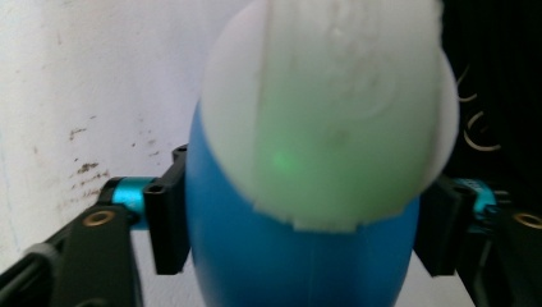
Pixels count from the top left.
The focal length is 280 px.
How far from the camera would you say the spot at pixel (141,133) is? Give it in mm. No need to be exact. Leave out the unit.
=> 232
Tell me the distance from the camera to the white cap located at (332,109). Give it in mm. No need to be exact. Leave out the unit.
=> 60
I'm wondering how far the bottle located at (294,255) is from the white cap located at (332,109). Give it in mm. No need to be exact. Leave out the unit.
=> 35
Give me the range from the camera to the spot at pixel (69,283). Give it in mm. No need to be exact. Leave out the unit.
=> 52
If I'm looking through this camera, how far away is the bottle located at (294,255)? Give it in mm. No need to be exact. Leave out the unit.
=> 65
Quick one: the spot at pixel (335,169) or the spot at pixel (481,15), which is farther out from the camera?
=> spot at pixel (481,15)
